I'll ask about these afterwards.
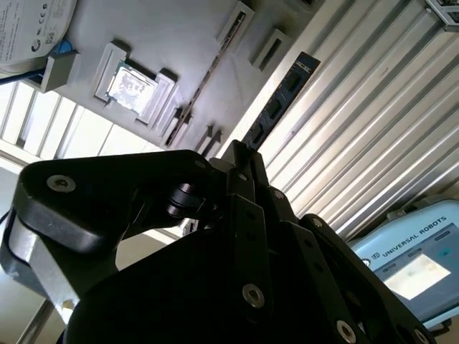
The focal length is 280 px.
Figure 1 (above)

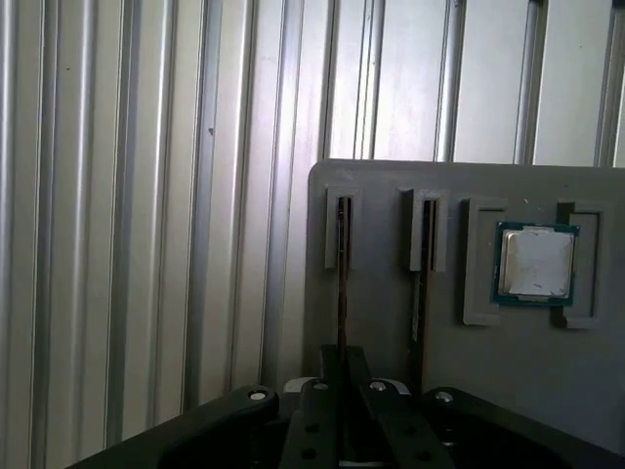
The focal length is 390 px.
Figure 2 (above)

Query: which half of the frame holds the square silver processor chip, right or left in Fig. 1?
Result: left
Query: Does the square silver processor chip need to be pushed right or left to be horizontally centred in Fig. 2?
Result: left
